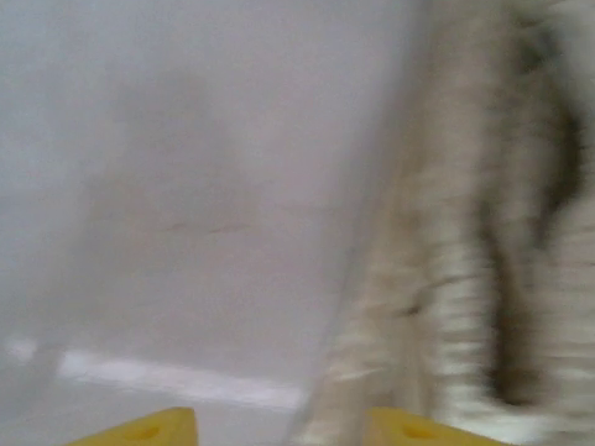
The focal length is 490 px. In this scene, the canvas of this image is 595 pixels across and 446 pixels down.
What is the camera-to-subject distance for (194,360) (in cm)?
17.8

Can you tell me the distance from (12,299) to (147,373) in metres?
0.053

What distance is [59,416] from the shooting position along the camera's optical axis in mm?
169

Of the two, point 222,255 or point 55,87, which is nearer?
point 55,87

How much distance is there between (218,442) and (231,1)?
16.1 centimetres

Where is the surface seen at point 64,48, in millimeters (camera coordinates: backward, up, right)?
(-146, 53, -70)

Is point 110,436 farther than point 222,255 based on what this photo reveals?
No

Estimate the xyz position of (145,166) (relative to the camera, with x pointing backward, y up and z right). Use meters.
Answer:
(-0.159, 0.019, -0.050)

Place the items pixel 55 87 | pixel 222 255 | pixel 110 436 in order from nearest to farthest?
pixel 110 436 < pixel 55 87 < pixel 222 255

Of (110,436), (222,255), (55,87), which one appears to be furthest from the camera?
(222,255)

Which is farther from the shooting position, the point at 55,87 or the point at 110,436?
the point at 55,87

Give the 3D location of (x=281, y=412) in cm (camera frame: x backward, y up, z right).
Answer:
(-19.2, -7.7, -0.7)

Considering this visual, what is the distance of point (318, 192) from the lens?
6.95 inches

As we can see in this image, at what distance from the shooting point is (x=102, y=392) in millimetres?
171

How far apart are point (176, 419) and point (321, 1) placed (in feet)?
0.449

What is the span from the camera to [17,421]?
0.165 meters

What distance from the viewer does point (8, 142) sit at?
0.481 feet

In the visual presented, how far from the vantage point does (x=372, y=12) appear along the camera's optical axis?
0.551 ft

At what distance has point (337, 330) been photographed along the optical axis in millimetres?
191

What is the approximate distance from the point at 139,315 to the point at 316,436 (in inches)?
3.58

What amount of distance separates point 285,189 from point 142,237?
52 millimetres

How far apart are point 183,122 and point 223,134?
1.3cm

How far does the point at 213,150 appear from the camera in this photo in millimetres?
164
